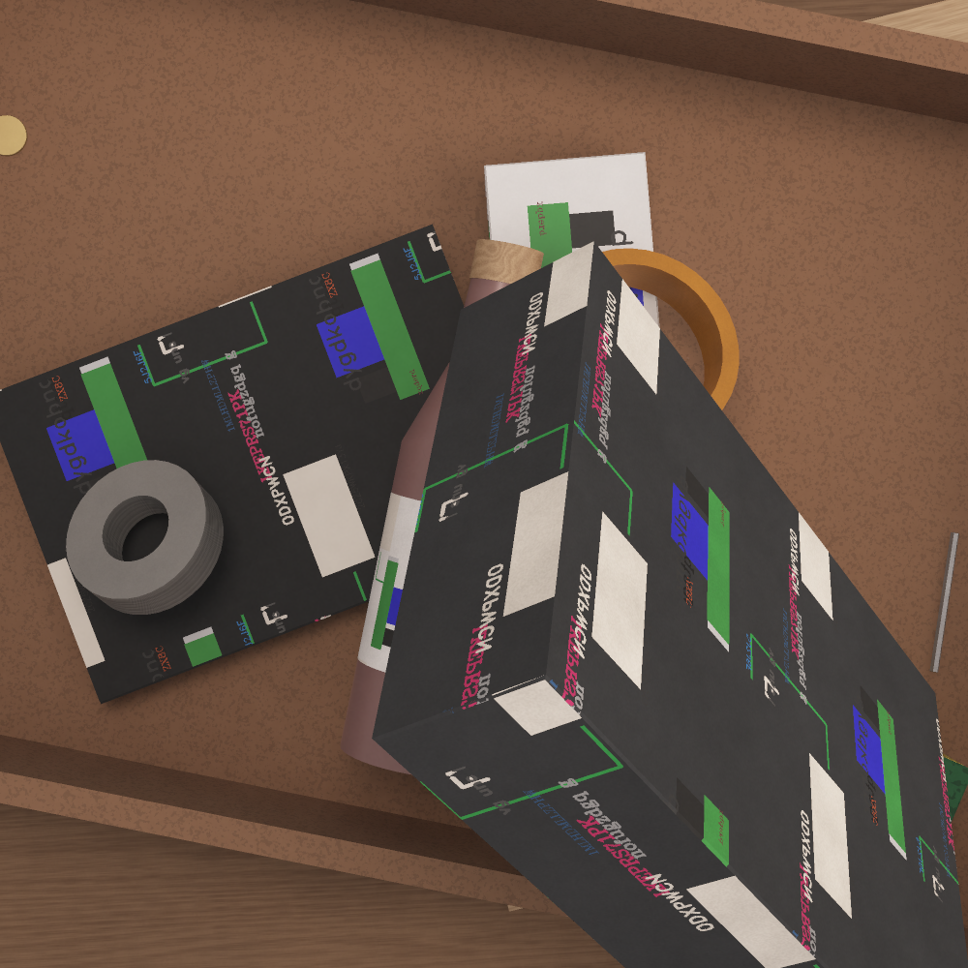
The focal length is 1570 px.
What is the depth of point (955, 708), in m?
0.742
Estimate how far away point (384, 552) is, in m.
0.681
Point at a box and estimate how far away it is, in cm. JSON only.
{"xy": [657, 661], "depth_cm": 45.5}
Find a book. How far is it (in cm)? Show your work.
Position in the image: (257, 437)
Edge pixels: (207, 310), (325, 617)
Apparent span = √((325 − 207)² + (617 − 310)²) = 329 px
True span ≈ 15.2 cm
Depth = focal length × true span ÷ apparent span = 1570 × 15.2 ÷ 329 = 72.5 cm
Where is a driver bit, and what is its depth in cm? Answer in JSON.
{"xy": [944, 602], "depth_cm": 73.8}
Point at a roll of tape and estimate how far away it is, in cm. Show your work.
Position in the image: (116, 518)
Edge pixels: (91, 592), (199, 484)
Apparent span = √((199 − 91)² + (592 − 484)²) = 153 px
True span ≈ 6.6 cm
Depth = focal length × true span ÷ apparent span = 1570 × 6.6 ÷ 153 = 67.7 cm
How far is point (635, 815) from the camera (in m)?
0.433
